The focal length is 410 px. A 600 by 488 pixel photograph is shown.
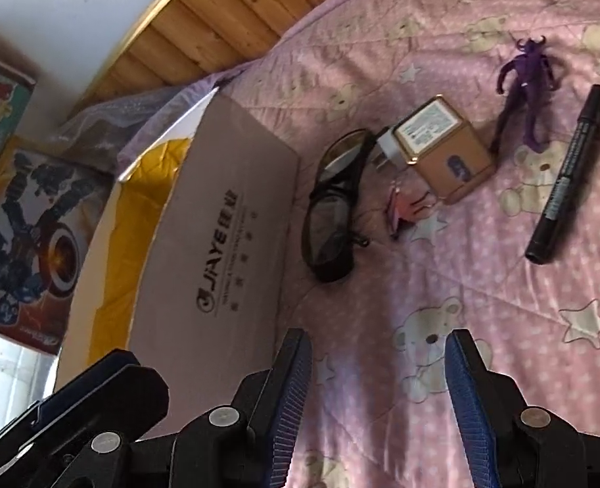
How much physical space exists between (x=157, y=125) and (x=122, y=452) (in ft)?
2.705

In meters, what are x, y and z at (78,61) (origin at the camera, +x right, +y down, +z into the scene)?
(-0.539, -0.411, 0.781)

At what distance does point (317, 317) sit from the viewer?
299mm

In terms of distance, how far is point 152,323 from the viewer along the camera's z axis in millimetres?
248

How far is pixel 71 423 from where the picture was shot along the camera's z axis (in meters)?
0.094

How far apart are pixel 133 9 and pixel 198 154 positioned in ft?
1.901

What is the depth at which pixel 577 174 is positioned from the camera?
193 mm

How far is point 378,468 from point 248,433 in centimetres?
16.6

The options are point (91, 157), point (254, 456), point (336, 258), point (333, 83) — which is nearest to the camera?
point (254, 456)

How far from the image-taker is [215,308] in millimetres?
291

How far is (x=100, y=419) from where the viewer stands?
3.91 inches

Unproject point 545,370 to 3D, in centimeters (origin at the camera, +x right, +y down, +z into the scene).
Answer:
(12.2, 6.6, 17.1)

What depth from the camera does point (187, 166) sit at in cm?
30.5

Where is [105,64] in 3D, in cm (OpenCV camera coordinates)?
(-45.9, -39.4, 78.2)

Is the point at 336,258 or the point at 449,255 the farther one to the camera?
the point at 336,258

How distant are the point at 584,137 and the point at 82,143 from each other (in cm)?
98.9

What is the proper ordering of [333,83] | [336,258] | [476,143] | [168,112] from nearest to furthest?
[476,143] < [336,258] < [333,83] < [168,112]

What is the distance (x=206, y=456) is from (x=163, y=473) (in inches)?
0.48

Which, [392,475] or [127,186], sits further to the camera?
[127,186]

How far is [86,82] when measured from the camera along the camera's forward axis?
834mm

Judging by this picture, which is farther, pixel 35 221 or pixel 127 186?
pixel 35 221

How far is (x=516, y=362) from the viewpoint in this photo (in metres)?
0.184

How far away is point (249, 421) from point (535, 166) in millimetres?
235
